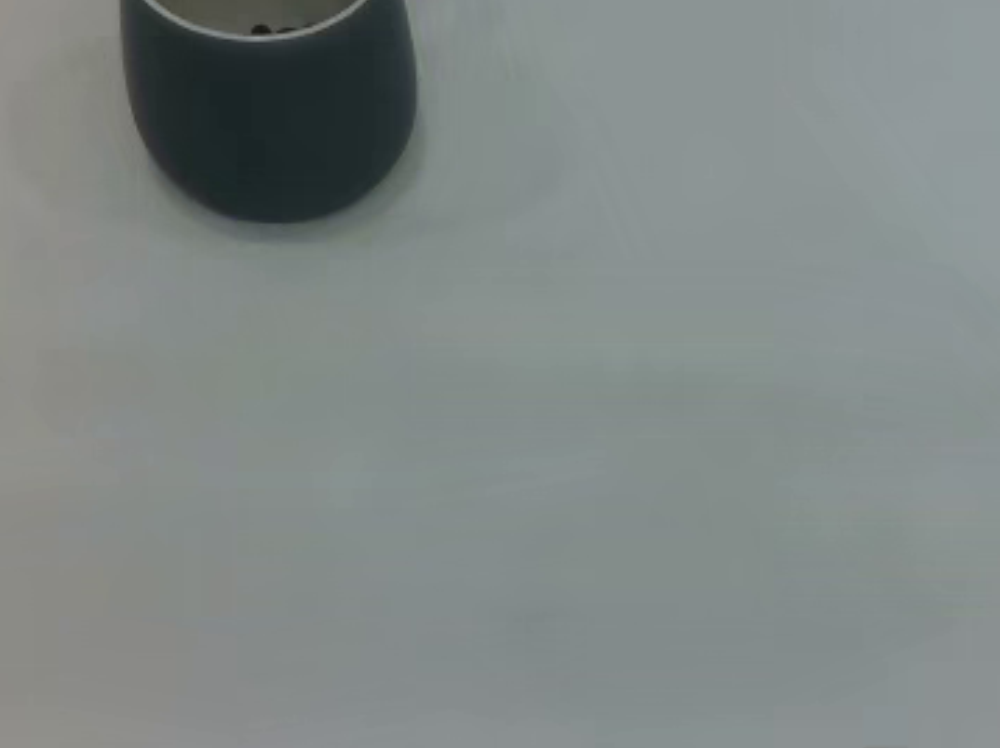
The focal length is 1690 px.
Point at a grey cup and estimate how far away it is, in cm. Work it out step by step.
Location: (269, 51)
Opposite edges: (123, 66), (406, 15)
Span in the image = √((406 − 123)² + (66 − 15)²) = 288 px
Actual span ≈ 8.9 cm
Distance = focal length × actual span / span in the image = 1690 × 8.9 / 288 = 52.2 cm
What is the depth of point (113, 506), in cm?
50.2
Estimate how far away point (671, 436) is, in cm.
52.2
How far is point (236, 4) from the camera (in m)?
0.570
